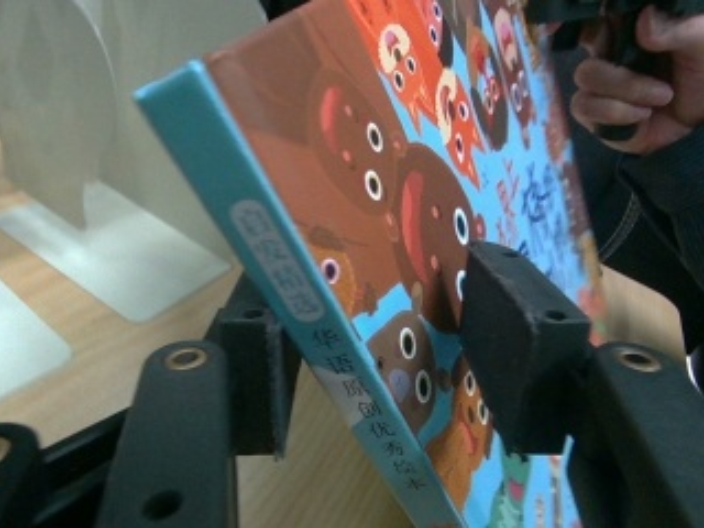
[request] Checking: how far is the point at x=75, y=399 from my camera right now? Answer in centimetres.
[reply] 22.2
[request] Checking: how far is the point at x=381, y=359 from my camera right now? Answer in centimetres.
[reply] 8.2
[request] Checking: how far is the point at x=194, y=412 from my camera right now? Answer in centimetres.
[reply] 5.9
[request] Checking: how far is the point at x=144, y=188 from my camera right now? Answer in centimetres.
[reply] 34.4
[request] Checking: how far is the point at x=478, y=282 from my camera right now? Answer in centimetres.
[reply] 9.4
[request] Checking: how far is the point at x=383, y=443 from my camera right now? Answer in centimetres.
[reply] 8.8
[request] Need depth of the point at x=584, y=454 from the camera. Answer in centimetres.
[reply] 7.2
[request] How distant is the point at x=383, y=443 from the point at x=478, y=282? Answer in centimetres.
[reply] 3.6
